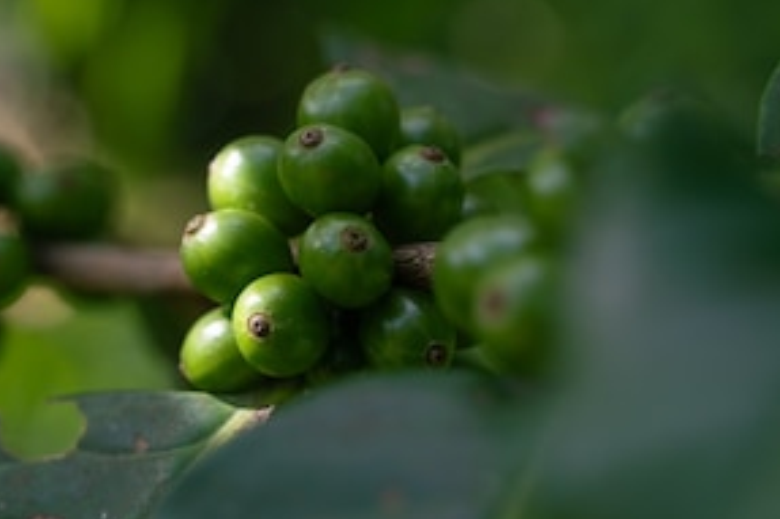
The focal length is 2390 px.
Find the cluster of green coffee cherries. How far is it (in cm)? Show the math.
Position in the image: (370, 248)
Edges: (183, 270), (566, 221)
Size in the image = √((566 − 183)² + (270 − 221)²) = 386 px
True size ≈ 5.0 cm
Depth = focal length × true size / size in the image = 2390 × 5.0 / 386 = 31.0 cm
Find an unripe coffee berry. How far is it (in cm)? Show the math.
Position in the image: (474, 262)
Edges: (441, 308), (512, 216)
Size in the image = √((512 − 441)² + (308 − 216)²) = 116 px
True size ≈ 1.3 cm
Depth = focal length × true size / size in the image = 2390 × 1.3 / 116 = 26.8 cm
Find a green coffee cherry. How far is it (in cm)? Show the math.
Position in the image: (517, 311)
Edges: (512, 370), (525, 254)
Size in the image = √((525 − 512)² + (370 − 254)²) = 117 px
True size ≈ 1.3 cm
Depth = focal length × true size / size in the image = 2390 × 1.3 / 117 = 26.6 cm
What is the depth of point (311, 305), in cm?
30.6
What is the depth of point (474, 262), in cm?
26.6
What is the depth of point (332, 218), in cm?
30.3
